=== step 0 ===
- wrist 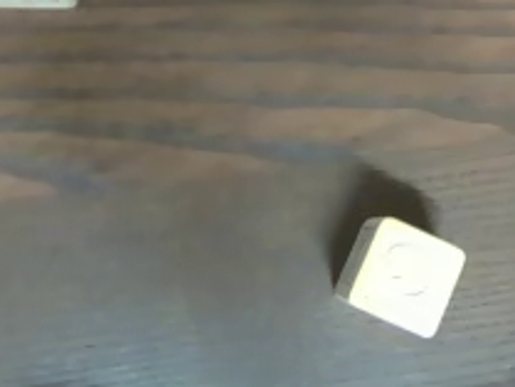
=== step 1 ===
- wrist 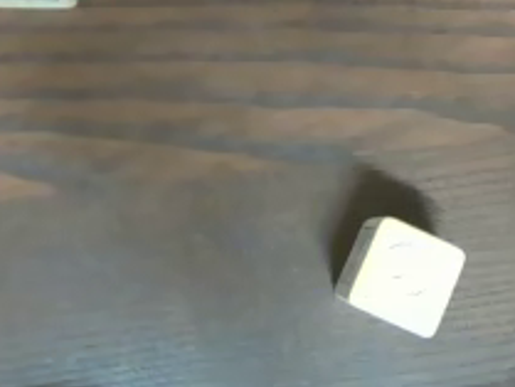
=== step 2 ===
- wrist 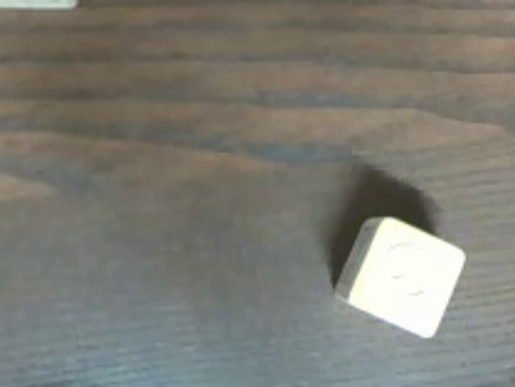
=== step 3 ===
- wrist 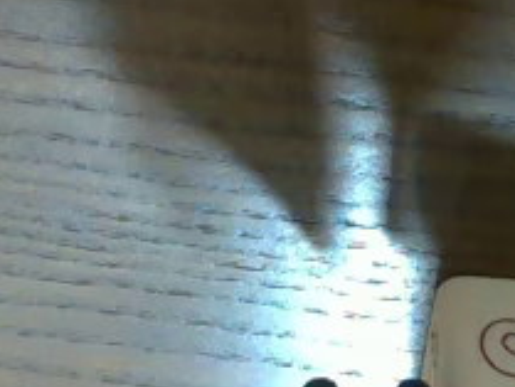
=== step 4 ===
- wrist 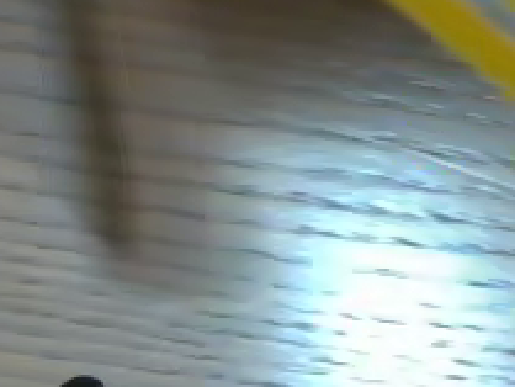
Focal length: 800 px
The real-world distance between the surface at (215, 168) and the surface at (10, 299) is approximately 3.7 cm.
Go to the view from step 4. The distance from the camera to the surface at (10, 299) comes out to 12.1 cm.
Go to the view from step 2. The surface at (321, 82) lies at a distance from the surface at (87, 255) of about 10.0 cm.
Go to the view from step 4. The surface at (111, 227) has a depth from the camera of 11.3 cm.
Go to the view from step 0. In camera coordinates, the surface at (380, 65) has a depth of 28.8 cm.
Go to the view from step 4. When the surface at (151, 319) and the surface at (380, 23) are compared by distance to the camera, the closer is the surface at (380, 23).
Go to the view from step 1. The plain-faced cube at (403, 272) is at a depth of 25.4 cm.
